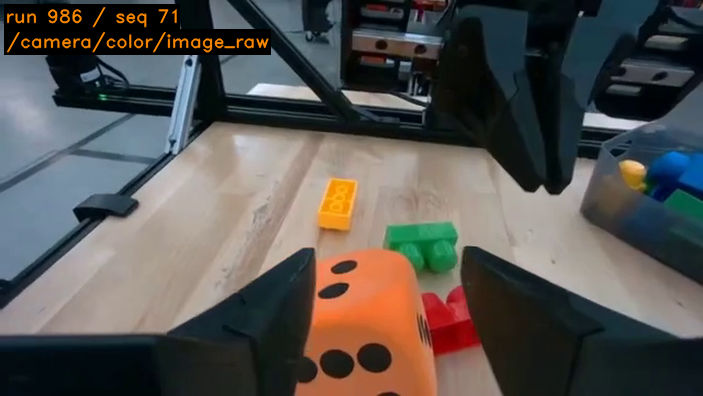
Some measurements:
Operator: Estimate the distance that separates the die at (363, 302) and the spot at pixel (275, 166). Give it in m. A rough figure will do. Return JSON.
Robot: {"value_m": 0.32}
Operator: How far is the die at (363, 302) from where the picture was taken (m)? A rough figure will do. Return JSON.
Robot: {"value_m": 0.17}
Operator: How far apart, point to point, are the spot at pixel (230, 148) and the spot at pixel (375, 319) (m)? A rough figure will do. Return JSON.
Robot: {"value_m": 0.40}
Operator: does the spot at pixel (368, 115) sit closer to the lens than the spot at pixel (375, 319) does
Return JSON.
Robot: {"value": false}
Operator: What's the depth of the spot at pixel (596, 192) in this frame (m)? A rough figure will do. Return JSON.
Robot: {"value_m": 0.37}
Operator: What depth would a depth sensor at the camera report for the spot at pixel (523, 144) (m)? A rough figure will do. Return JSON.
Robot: {"value_m": 0.14}
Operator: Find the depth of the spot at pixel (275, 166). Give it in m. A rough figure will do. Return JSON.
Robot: {"value_m": 0.46}
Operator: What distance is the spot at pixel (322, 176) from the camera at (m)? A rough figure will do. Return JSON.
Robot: {"value_m": 0.45}
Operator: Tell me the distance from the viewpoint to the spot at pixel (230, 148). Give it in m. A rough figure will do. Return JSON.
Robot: {"value_m": 0.50}
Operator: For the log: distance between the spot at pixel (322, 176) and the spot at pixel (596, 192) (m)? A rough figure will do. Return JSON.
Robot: {"value_m": 0.31}
